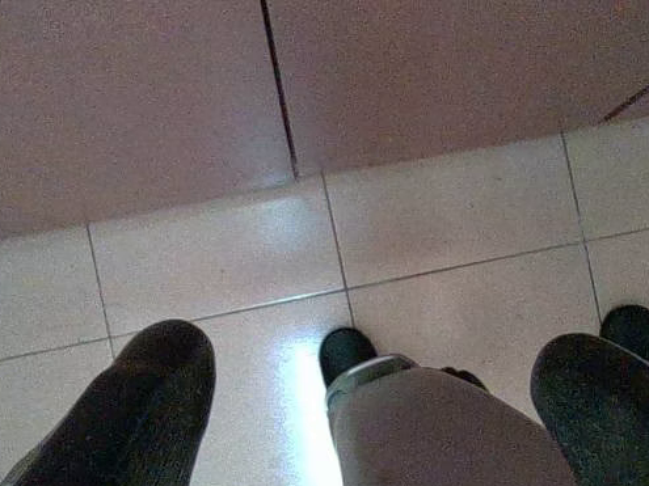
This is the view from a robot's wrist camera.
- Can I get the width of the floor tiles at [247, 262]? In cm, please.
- 12.3 cm
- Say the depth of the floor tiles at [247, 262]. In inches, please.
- 24.1 in
